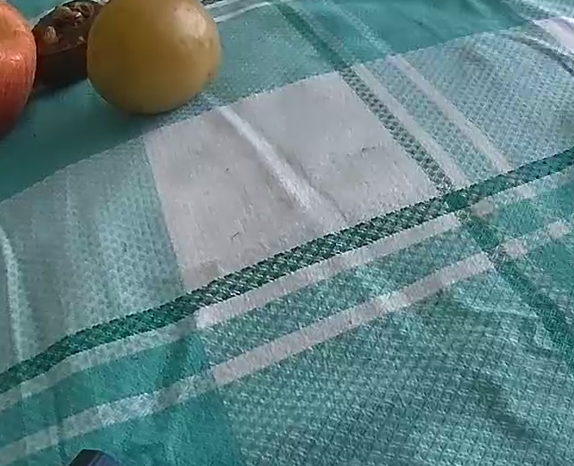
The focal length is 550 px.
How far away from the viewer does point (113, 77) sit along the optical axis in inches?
7.04

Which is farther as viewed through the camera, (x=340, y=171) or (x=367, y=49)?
(x=367, y=49)

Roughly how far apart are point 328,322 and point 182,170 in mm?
75

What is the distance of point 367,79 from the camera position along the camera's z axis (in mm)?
197

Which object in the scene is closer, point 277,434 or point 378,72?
point 277,434

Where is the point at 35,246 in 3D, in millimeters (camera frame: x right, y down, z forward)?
(-81, 2, 163)

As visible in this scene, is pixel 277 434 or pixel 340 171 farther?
pixel 340 171

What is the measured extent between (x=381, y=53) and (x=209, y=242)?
0.109m

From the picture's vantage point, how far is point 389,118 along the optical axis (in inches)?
7.05

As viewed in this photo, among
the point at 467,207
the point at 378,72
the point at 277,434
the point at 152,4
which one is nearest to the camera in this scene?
the point at 277,434

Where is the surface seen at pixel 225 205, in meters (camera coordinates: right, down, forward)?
(-0.018, -0.008, 0.162)

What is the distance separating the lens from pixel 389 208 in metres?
0.152

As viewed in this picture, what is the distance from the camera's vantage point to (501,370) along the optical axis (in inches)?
4.53

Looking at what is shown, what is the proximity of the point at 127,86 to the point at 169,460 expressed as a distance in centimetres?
12.4

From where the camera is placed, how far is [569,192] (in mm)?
149

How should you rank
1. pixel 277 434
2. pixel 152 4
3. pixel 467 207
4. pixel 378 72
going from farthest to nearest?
1. pixel 378 72
2. pixel 152 4
3. pixel 467 207
4. pixel 277 434

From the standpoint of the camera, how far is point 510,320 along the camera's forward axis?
4.83 inches

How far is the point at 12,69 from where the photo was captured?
7.43 inches

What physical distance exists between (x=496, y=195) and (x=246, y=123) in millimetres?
87

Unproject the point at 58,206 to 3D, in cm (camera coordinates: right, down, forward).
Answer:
(-7.7, -1.0, 17.3)

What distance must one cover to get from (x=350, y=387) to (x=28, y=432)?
82 mm

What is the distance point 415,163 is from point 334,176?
0.025m

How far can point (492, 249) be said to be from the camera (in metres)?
0.139
